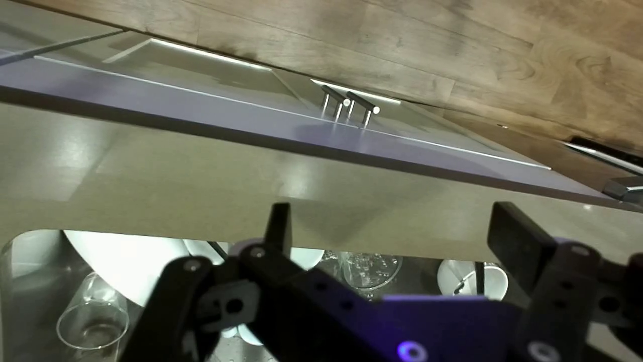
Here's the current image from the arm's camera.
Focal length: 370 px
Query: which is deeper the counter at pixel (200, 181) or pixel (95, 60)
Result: Pixel (95, 60).
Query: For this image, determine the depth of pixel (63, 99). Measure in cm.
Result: 26.0 cm.
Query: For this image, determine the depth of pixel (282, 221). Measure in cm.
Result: 13.8 cm.
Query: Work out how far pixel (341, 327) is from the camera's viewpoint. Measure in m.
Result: 0.079 m.
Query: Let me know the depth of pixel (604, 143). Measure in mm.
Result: 1676 mm.
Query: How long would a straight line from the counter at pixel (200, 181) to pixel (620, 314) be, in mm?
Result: 269 mm.
